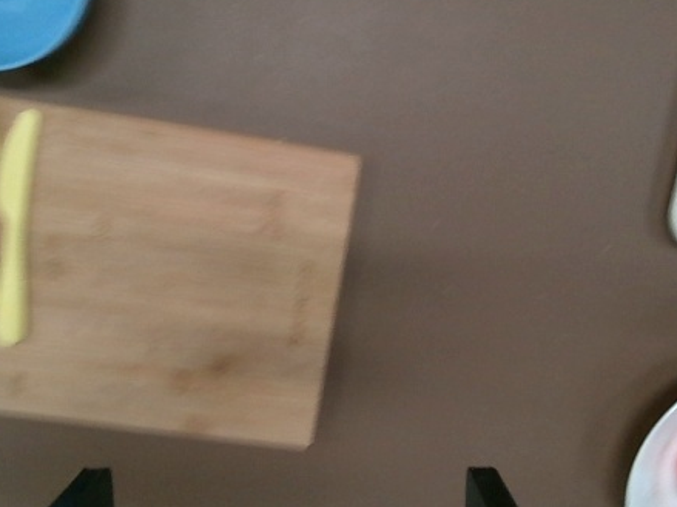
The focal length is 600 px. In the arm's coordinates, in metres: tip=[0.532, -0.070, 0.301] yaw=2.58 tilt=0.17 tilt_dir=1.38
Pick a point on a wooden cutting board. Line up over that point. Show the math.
Wooden cutting board: at (188, 247)
Going straight down, the gripper lands at: (290, 244)
Error right in the picture ≈ -0.075 m
Error up in the picture ≈ 0.000 m
Picture right, in the arm's axes = (cos(yaw), sin(yaw)) = (cos(2.58), sin(2.58)) = (-0.846, 0.533)
Picture up, in the arm's axes = (-sin(yaw), cos(yaw)) = (-0.533, -0.846)
Move = error right · picture right + error up · picture up = -0.075 · (-0.846, 0.533) + 0.000 · (-0.533, -0.846) = (0.063, -0.040) m
Goal = tip + move = (0.532, -0.070) + (0.063, -0.040) = (0.595, -0.110) m
Distance to move = √(0.063² + (-0.040)²) = 0.075 m
Lined up before the move (within 0.02 m)? 0.075 ≥ 0.02, so no
